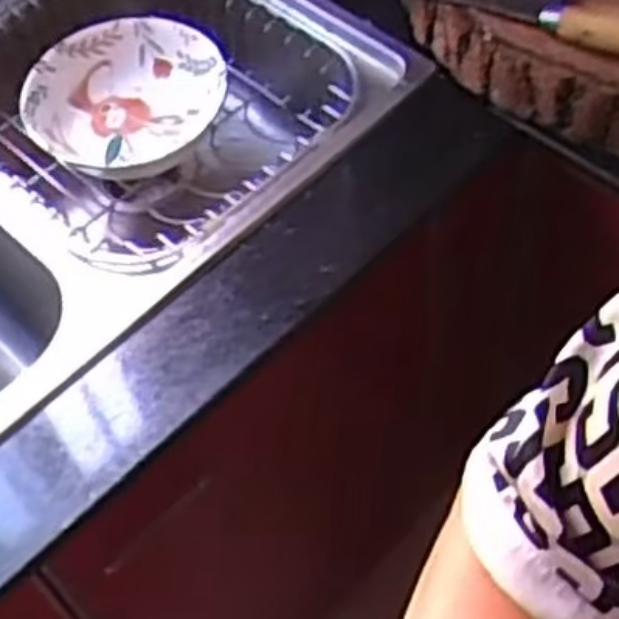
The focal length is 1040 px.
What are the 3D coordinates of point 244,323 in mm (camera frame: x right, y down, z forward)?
(-46, 10, 741)

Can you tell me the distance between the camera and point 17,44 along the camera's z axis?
38.14 inches

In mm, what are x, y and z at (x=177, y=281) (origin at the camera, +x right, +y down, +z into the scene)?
(-98, -21, 771)

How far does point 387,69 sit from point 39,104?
30.4 centimetres

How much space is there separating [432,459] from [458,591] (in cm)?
84.7

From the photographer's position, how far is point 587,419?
0.365 m

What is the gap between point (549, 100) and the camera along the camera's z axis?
0.779m

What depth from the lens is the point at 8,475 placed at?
674 mm

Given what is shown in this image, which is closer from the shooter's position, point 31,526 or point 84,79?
point 31,526

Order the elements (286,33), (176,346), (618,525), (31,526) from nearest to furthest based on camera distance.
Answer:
1. (618,525)
2. (31,526)
3. (176,346)
4. (286,33)

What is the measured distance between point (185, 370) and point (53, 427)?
3.79 inches

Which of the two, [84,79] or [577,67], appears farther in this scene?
[84,79]

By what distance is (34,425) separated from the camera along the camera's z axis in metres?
0.693

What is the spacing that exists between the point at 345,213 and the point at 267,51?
22.8cm

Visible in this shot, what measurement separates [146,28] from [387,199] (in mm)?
315

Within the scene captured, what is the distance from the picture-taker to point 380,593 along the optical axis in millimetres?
1359

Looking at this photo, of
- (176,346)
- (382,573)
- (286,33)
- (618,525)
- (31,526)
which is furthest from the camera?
(382,573)

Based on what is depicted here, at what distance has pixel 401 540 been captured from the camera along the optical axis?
1327 millimetres

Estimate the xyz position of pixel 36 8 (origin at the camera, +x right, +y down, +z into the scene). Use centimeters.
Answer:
(-25.9, -28.5, 98.2)

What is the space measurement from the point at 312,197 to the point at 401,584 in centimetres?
72.9

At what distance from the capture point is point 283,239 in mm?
779

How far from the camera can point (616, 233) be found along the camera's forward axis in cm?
113.8
